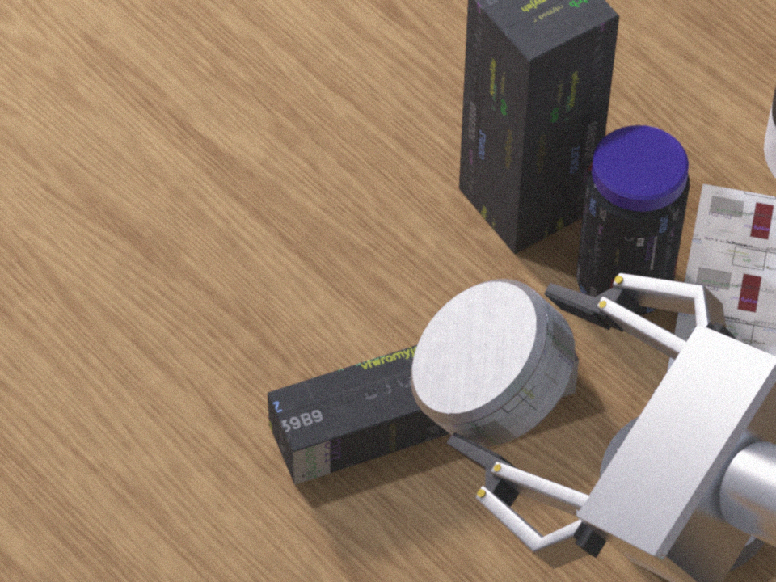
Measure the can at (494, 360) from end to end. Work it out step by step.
Real size ≈ 8.4 cm
Endpoints: (442, 426), (544, 299)
Size in pixels = √((544 - 442)² + (426 - 299)²) = 163 px
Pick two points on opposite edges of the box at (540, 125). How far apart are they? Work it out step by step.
Real size ≈ 9.2 cm
Endpoints: (461, 122), (605, 129)
Size in pixels = √((605 - 461)² + (129 - 122)²) = 144 px
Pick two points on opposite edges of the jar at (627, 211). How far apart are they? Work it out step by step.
Real size ≈ 6.1 cm
Endpoints: (583, 207), (684, 218)
Size in pixels = √((684 - 583)² + (218 - 207)²) = 102 px
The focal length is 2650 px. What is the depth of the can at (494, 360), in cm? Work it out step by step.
Depth = focal length × real size / size in pixels = 2650 × 8.4 / 163 = 136.6 cm
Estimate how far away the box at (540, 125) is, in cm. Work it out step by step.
Depth = focal length × real size / size in pixels = 2650 × 9.2 / 144 = 169.3 cm
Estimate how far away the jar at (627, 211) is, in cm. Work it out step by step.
Depth = focal length × real size / size in pixels = 2650 × 6.1 / 102 = 158.5 cm
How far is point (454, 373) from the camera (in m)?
1.366
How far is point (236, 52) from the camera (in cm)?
181.0
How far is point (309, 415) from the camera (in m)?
1.596
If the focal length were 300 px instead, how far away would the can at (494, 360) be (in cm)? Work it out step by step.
Depth = focal length × real size / size in pixels = 300 × 8.4 / 163 = 15.5 cm
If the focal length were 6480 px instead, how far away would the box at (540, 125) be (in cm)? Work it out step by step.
Depth = focal length × real size / size in pixels = 6480 × 9.2 / 144 = 414.0 cm
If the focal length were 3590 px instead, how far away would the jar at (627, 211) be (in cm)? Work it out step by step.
Depth = focal length × real size / size in pixels = 3590 × 6.1 / 102 = 214.7 cm
